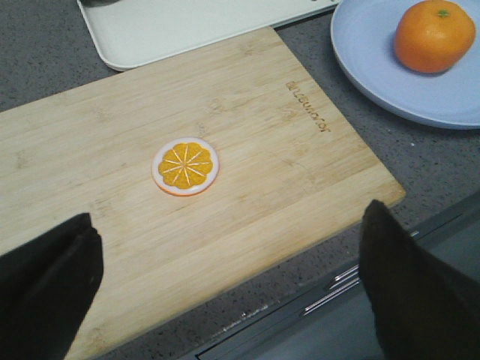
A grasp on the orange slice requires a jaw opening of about 5.6 cm.
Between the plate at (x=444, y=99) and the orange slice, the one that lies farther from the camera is the plate.
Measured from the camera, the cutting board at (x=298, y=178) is 31.6 cm away.
